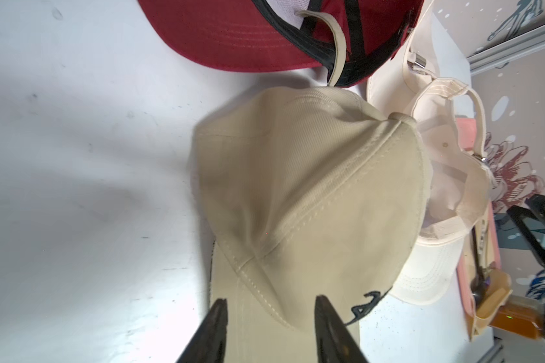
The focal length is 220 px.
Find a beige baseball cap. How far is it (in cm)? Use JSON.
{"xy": [314, 171], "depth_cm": 12.4}
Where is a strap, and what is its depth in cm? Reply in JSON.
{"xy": [325, 17], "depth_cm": 20.7}
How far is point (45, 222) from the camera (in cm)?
11.6
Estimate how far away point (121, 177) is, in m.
0.136
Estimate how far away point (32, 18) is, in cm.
11.9
